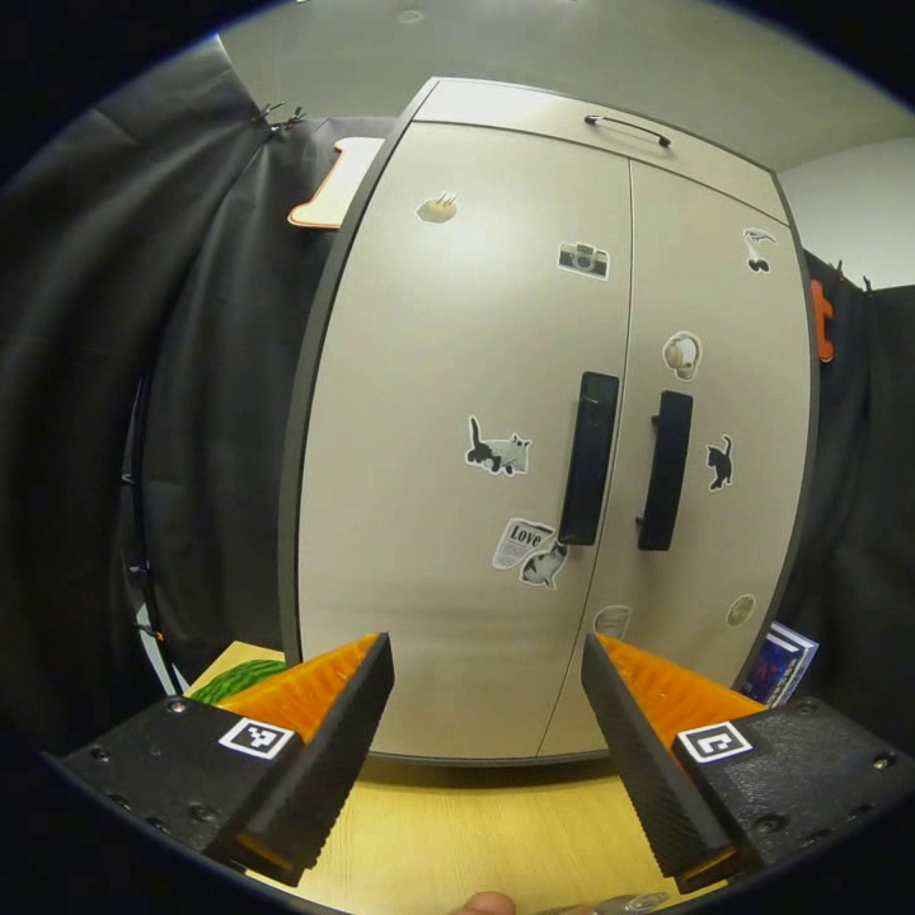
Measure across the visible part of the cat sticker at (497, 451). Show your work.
Real size ≈ 4.9 cm
Edges: (469, 440), (528, 464)
Size in pixels = √((528 - 469)² + (464 - 440)²) = 64 px
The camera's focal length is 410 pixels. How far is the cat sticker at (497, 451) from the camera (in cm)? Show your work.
Distance from the camera = focal length × real size / size in pixels = 410 × 4.9 / 64 = 31.4 cm
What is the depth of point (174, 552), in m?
0.51
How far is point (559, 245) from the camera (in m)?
0.30
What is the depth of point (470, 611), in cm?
31.5
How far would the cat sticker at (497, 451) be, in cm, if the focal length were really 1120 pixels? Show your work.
Distance from the camera = focal length × real size / size in pixels = 1120 × 4.9 / 64 = 85.8 cm
